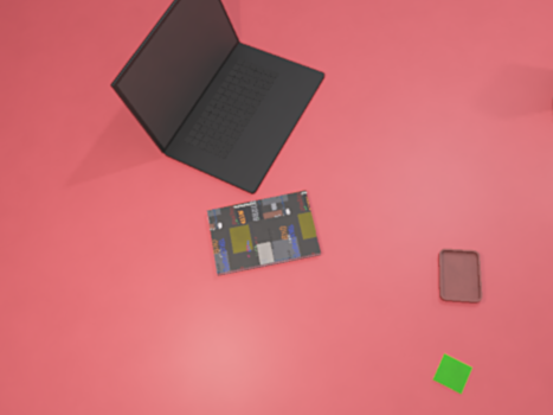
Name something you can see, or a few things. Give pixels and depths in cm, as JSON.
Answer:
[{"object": "book", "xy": [263, 232], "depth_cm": 115.4}, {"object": "tile", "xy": [452, 374], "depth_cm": 101.6}, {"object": "tray", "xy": [460, 275], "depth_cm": 109.9}]

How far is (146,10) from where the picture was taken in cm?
147.8

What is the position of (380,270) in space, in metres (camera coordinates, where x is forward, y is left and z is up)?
(1.117, -0.210, -0.129)

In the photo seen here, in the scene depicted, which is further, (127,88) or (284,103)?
(284,103)

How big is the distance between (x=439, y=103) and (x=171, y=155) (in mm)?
626

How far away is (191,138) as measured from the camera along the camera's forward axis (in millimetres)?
1273

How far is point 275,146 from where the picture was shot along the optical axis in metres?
1.250

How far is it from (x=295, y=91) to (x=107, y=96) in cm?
46.7

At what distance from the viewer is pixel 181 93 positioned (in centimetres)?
126.0

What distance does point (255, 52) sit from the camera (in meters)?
1.373

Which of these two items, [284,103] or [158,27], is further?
[284,103]

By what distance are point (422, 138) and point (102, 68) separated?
2.653 ft

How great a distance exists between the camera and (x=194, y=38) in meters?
1.251

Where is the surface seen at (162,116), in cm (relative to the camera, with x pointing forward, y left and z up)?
(122.7, 25.6, 20.2)

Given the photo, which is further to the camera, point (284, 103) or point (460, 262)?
point (284, 103)

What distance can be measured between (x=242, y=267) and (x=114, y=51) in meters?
0.698

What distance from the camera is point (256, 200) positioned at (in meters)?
1.189

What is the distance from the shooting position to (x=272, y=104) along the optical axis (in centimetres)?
130.0
